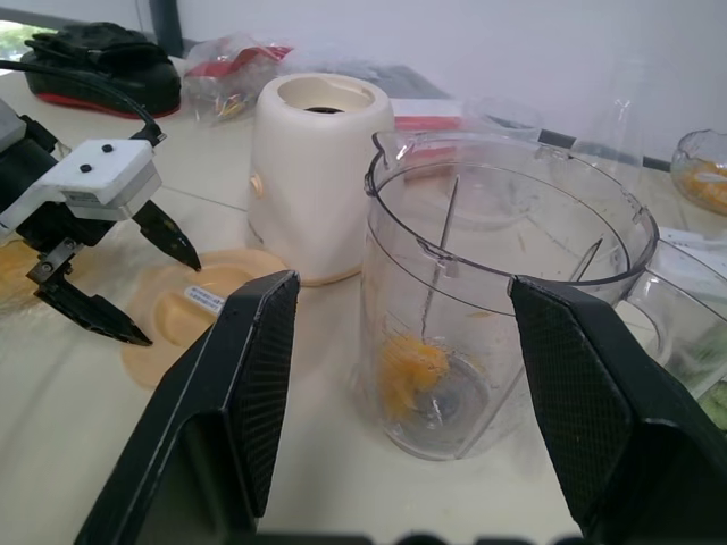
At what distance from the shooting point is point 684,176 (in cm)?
57.4

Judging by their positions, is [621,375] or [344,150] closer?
[621,375]

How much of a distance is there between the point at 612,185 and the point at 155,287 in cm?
31.6

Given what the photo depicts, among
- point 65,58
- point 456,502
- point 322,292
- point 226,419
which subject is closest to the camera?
point 226,419

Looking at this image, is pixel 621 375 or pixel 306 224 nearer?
pixel 621 375

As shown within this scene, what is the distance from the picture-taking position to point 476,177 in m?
0.254

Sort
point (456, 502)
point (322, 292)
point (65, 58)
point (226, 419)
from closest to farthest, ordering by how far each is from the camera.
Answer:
point (226, 419)
point (456, 502)
point (322, 292)
point (65, 58)

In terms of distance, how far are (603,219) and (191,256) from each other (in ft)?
0.960

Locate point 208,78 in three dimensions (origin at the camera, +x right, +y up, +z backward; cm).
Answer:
(-20.5, 26.7, -61.1)

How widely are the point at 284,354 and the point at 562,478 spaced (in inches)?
2.11

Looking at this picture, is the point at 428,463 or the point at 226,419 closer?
the point at 226,419

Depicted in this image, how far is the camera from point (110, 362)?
309 mm

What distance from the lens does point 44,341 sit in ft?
1.043

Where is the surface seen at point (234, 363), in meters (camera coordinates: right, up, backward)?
(-0.017, -0.013, -0.063)

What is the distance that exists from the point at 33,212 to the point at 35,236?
0.018 meters

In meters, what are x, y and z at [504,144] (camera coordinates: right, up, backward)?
(0.081, 0.070, -0.242)

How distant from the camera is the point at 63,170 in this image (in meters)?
0.234

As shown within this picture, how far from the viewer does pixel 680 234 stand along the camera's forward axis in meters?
0.483

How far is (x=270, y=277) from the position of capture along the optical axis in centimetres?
9.2

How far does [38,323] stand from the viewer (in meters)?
0.330

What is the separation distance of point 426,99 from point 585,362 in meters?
0.638

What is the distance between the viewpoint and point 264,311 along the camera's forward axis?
0.074m

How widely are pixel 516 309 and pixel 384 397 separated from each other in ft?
0.592
